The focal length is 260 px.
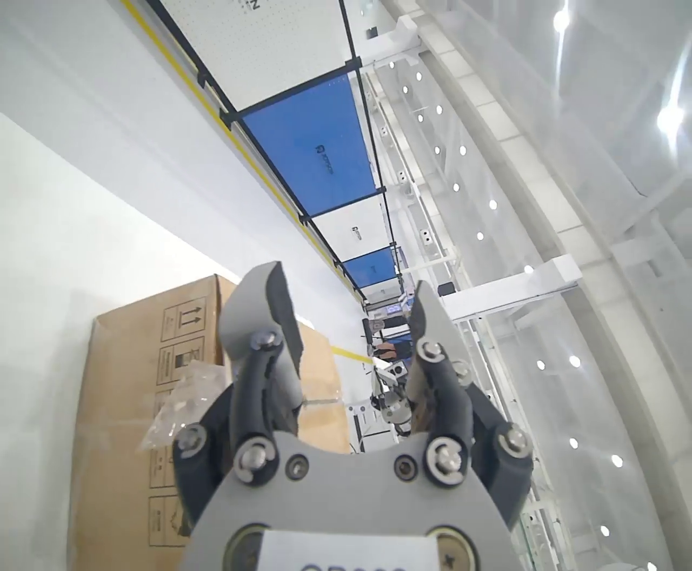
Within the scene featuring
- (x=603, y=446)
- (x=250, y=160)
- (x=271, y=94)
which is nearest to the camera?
(x=271, y=94)

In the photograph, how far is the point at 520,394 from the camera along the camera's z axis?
5312 mm

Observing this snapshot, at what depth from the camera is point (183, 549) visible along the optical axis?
0.16 metres

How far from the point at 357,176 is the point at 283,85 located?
1.18 meters

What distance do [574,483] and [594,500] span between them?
0.41 metres

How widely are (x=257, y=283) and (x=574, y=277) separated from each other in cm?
570.1

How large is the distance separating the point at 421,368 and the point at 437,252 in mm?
6873

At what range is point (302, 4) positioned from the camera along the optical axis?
1.51 meters

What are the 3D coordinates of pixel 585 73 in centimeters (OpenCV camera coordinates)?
(358.5, -328.2, 353.3)

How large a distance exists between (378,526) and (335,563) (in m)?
0.01

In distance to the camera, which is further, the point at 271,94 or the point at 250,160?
the point at 250,160

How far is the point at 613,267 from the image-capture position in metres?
4.22

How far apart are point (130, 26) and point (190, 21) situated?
0.38 m

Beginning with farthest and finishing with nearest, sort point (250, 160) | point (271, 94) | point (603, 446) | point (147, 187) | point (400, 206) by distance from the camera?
point (400, 206) > point (603, 446) > point (250, 160) > point (271, 94) > point (147, 187)

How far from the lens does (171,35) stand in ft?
5.10

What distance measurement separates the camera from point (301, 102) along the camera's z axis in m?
2.08

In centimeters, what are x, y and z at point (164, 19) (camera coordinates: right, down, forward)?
(-115.5, -162.3, 141.0)

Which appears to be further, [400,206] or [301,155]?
[400,206]

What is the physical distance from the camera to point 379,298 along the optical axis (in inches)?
227.53

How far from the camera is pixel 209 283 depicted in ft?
0.79

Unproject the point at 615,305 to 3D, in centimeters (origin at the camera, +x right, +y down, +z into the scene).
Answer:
(439.6, 33.4, 406.0)

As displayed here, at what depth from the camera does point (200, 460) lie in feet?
0.21

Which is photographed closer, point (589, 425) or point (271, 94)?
point (271, 94)
